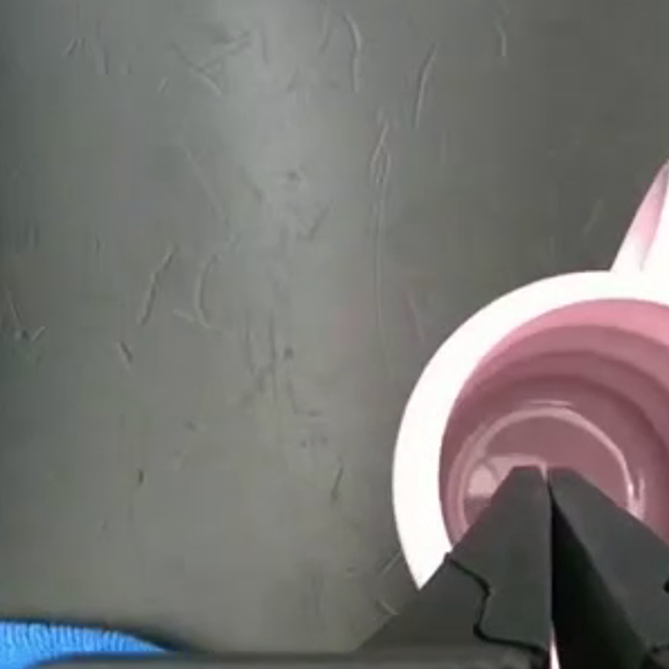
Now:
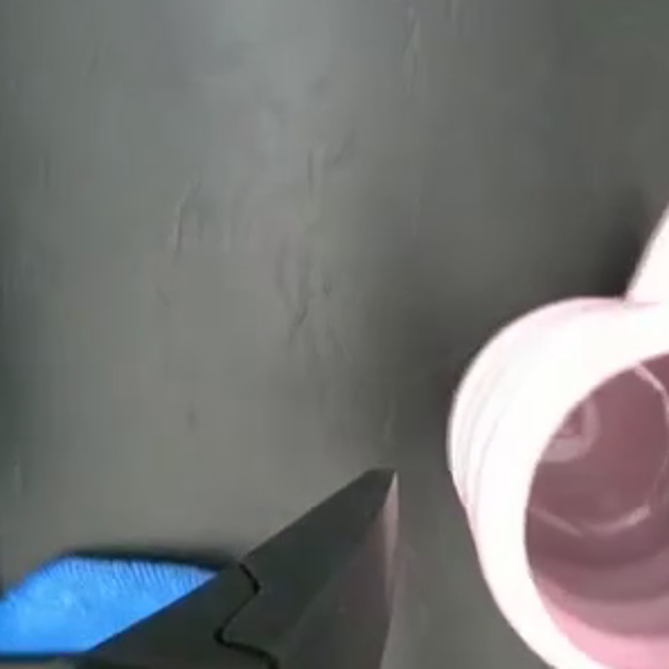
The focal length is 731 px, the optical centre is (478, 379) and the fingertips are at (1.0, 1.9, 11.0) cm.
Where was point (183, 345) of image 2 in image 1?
[143, 402]
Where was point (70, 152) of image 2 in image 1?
[63, 223]
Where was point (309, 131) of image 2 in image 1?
[284, 206]
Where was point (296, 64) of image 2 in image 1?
[276, 155]
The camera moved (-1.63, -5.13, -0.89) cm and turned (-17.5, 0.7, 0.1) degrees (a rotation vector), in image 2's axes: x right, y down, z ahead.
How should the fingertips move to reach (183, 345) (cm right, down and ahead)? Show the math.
In image 1: (143, 402)
Lens distortion: small
Without the rotation = (143, 402) rotated by (17.5, -0.7, -0.1) degrees = (119, 174)
Disparity in y = 174 - 345 = -171 px
Pixels from centre = 174 - 379 = -205 px
Depth = (focal length * move down - pixels from centre * move ahead) / disparity = (731 * (-5.13) - (-205) * (-0.89)) / (-171) = (-3750.03 - 182.45) / (-171) = -3932.48 / (-171) = 23.0 cm
Right of the camera = (x - centre x) * depth / focal length = (183 - 478) * 23.0 / 731 = -9.3 cm
Down from the camera = (y - centre y) * depth / focal length = (345 - 379) * 23.0 / 731 = -1.1 cm
Offset = (right, down, depth) - fingertips = (-9.3, -1.1, 23.0) - (1.0, 1.9, 11.0) = (-10.3, -3.0, 12.0) cm
Between the fingers? no
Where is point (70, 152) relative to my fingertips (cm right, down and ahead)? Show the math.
In image 1: (63, 223)
Lens distortion: small
Without the rotation = (63, 223) rotated by (17.5, -0.7, -0.1) degrees = (-2, -37)
Disparity in y = -37 - 152 = -189 px
Pixels from centre = -37 - 379 = -416 px
Depth = (focal length * move down - pixels from centre * move ahead) / disparity = (731 * (-5.13) - (-416) * (-0.89)) / (-189) = (-3750.03 - 370.24) / (-189) = -4120.27 / (-189) = 21.8 cm
Right of the camera = (x - centre x) * depth / focal length = (70 - 478) * 21.8 / 731 = -12.2 cm
Down from the camera = (y - centre y) * depth / focal length = (152 - 379) * 21.8 / 731 = -6.8 cm
Offset = (right, down, depth) - fingertips = (-12.2, -6.8, 21.8) - (1.0, 1.9, 11.0) = (-13.2, -8.7, 10.8) cm
Between the fingers? no
